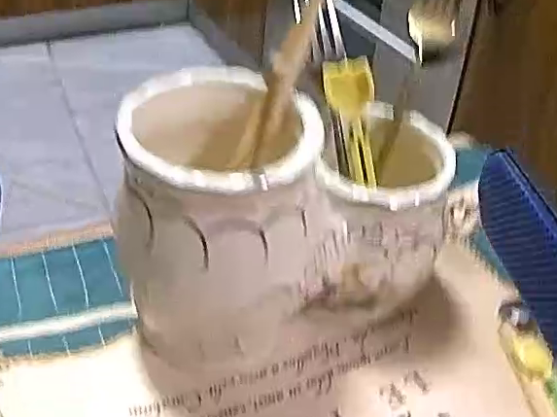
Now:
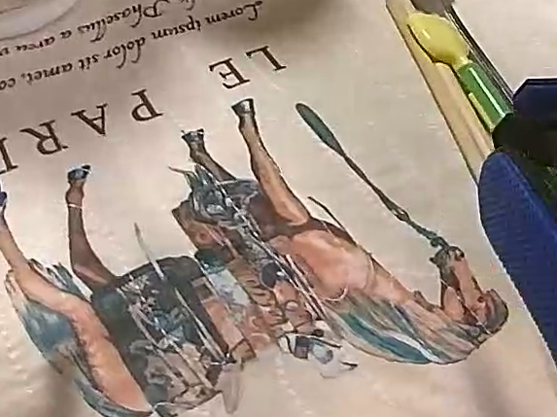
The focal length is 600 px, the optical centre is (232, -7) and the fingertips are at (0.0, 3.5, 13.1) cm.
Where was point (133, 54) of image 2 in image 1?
[326, 384]
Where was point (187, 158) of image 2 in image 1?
out of view
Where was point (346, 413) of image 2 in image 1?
out of view
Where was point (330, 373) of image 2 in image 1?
out of view
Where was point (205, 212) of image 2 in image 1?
out of view
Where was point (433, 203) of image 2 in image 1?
out of view
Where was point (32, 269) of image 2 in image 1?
out of view
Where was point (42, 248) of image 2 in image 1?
out of view
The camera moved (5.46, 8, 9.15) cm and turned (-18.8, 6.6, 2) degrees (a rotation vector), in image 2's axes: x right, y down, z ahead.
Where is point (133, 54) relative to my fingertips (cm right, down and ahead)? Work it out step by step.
In image 1: (326, 384)
Lens distortion: too large to triangulate
Depth ≈ 20.9 cm
Right of the camera = (x - centre x) × depth / focal length = (133 - 232) × 20.9 / 600 = -3.4 cm
Down from the camera = (y - centre y) × depth / focal length = (54 - (-7)) × 20.9 / 600 = 2.1 cm
From the fingertips = (right, down, depth) - fingertips = (-3.4, 2.1, 20.9) - (0.0, 3.5, 13.1) = (-3.4, -1.4, 7.8) cm
Would the fingertips close on that exact spot? no
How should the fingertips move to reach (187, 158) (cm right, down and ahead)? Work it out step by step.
In image 1: out of view, so can't triangulate
Depth ≈ 17.8 cm
Right of the camera = (x - centre x) × depth / focal length = (187 - 232) × 17.8 / 600 = -1.3 cm
Down from the camera = (y - centre y) × depth / focal length = (158 - (-7)) × 17.8 / 600 = 4.9 cm
From the fingertips = (right, down, depth) - fingertips = (-1.3, 4.9, 17.8) - (0.0, 3.5, 13.1) = (-1.3, 1.4, 4.7) cm
Would the fingertips close on that exact spot? no
